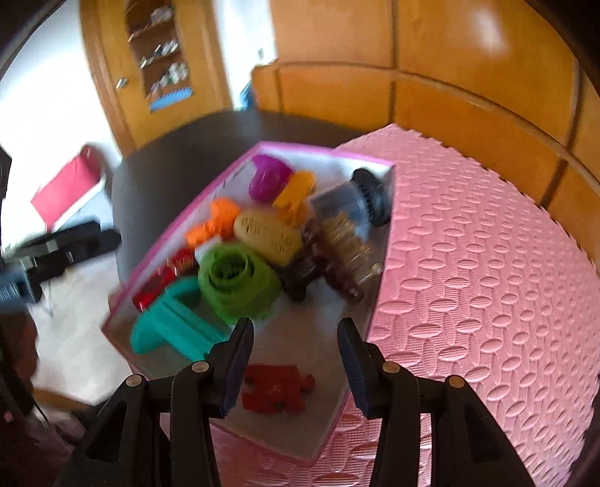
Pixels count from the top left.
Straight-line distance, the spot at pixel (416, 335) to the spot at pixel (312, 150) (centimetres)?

About 24.1 cm, straight-line.

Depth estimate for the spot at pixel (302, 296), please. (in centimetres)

Its depth is about 16.2 cm.

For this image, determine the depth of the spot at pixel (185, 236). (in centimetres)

It's roughly 20.1 cm from the lens.

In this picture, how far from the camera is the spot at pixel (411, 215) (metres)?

It's 0.228 m away.

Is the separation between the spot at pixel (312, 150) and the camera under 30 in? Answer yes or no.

Yes

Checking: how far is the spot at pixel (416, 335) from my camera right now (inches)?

Somewhere near 6.0 in.

